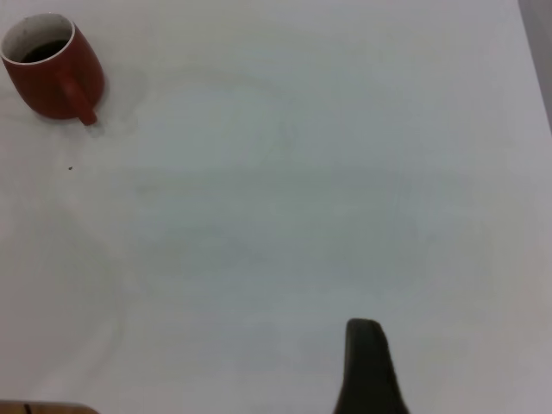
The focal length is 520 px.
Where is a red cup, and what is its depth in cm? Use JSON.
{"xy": [52, 74], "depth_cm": 54.2}
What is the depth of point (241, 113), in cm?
60.6
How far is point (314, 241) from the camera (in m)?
0.524
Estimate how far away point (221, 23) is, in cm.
67.8
